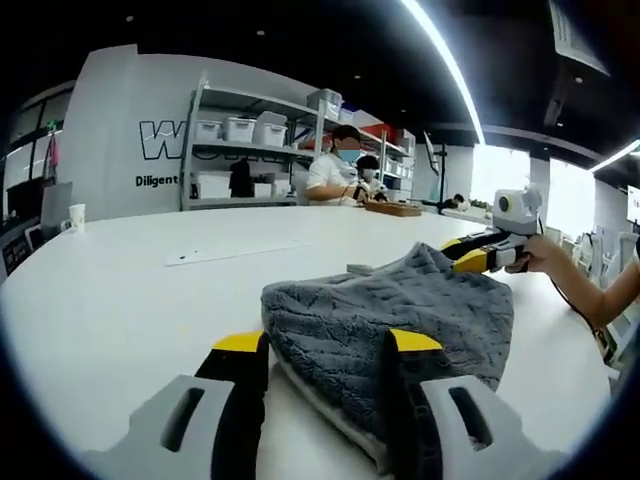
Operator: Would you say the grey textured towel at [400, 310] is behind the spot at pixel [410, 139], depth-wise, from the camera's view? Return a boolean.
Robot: false
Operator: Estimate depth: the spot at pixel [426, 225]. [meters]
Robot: 0.898 meters
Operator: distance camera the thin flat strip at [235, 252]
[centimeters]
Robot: 33.6 centimeters
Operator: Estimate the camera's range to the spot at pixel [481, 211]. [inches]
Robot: 108.5 inches
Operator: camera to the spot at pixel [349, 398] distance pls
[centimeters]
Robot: 7.2 centimeters
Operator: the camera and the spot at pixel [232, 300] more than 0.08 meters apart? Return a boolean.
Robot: true
